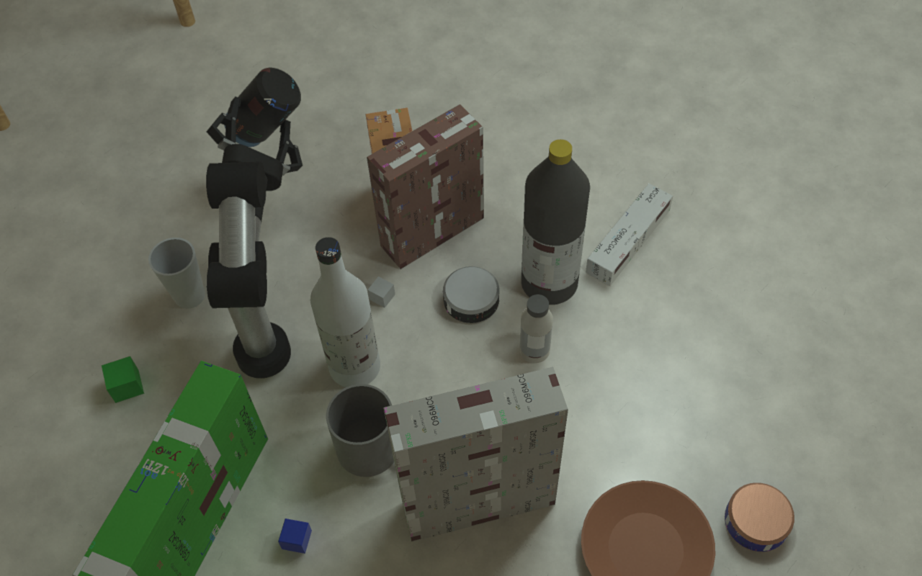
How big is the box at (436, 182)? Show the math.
Physical size: about 18.3 cm
Endpoints: (376, 217), (483, 156)
Size in pixels = sqrt((483 - 376)^2 + (217 - 156)^2) = 123 px
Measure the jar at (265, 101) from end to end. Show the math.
Physical size: about 12.2 cm
Endpoints: (235, 134), (290, 76)
Size in pixels = sqrt((290 - 235)^2 + (134 - 76)^2) = 80 px
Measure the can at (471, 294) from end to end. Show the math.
Physical size: about 8.8 cm
Endpoints: (471, 266), (471, 322)
Size in pixels = 322 - 266 = 56 px
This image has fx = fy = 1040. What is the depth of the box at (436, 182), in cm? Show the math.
Depth = focal length * physical size / size in pixels = 1040 * 18.3 / 123 = 154.7 cm
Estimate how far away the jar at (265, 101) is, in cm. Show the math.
Depth = focal length * physical size / size in pixels = 1040 * 12.2 / 80 = 158.6 cm
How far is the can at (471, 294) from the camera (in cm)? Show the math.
Depth = focal length * physical size / size in pixels = 1040 * 8.8 / 56 = 163.4 cm
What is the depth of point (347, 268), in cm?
162.1
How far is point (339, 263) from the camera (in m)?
1.292
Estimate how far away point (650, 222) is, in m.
1.606
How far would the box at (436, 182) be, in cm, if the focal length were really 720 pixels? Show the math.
Depth = focal length * physical size / size in pixels = 720 * 18.3 / 123 = 107.1 cm
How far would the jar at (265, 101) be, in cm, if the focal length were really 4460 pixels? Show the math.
Depth = focal length * physical size / size in pixels = 4460 * 12.2 / 80 = 680.1 cm
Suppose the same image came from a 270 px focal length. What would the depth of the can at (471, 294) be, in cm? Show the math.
Depth = focal length * physical size / size in pixels = 270 * 8.8 / 56 = 42.4 cm
